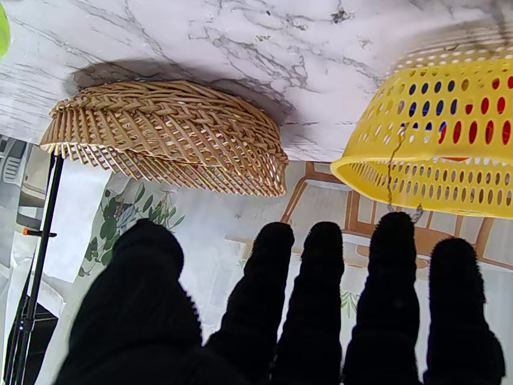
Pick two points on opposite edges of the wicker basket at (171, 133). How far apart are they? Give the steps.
Actual size ~ 24.4 cm
Edge pixels: (52, 111), (282, 150)
Apparent size = sqrt((282 - 52)**2 + (150 - 111)**2) = 233 px
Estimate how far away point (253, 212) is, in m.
0.82
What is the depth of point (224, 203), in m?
0.87
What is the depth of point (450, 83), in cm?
17.2
